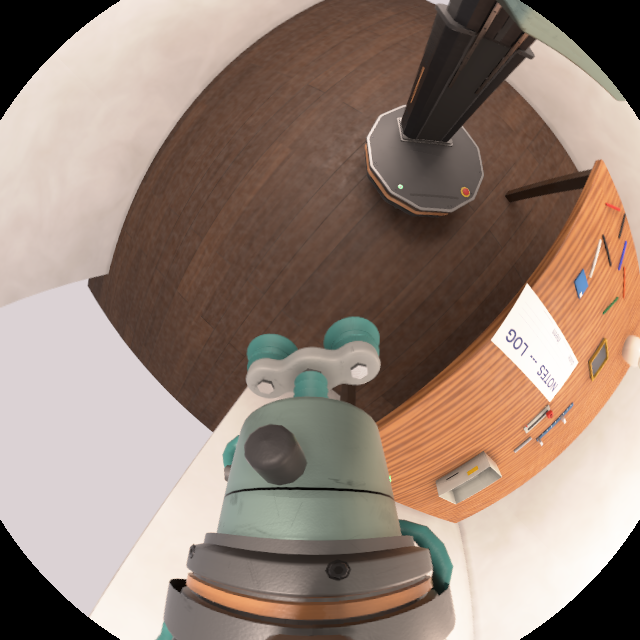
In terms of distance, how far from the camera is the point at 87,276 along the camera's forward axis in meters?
1.23

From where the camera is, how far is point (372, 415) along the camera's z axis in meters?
1.45

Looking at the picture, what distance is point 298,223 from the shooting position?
1150 millimetres

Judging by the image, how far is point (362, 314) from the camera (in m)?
1.25

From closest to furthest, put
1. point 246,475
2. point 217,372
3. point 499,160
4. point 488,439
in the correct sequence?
point 246,475, point 488,439, point 499,160, point 217,372

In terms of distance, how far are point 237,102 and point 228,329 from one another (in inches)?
61.68

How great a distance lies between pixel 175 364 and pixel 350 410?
6.576 feet

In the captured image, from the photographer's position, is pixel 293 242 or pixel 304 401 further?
pixel 293 242

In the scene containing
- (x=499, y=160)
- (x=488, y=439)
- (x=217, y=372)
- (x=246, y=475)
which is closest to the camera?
(x=246, y=475)

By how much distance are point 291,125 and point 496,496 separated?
2.32 m

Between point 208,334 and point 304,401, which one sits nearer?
point 304,401

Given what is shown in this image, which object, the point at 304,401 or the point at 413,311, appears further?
the point at 413,311

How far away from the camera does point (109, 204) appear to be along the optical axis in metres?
1.03

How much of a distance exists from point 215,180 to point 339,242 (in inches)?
34.72

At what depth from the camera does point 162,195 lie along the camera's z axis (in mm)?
1193

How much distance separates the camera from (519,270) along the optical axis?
1001mm

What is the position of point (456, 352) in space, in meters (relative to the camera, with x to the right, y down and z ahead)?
(0.848, 0.202, 1.227)

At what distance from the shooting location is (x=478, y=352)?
1.556 ft

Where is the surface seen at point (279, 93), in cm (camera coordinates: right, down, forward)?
(-25.0, -140.0, 88.9)

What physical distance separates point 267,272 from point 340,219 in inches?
19.86

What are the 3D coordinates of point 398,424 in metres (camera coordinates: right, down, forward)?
(0.223, 0.297, 0.572)

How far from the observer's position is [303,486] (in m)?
0.04

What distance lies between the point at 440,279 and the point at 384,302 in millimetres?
348
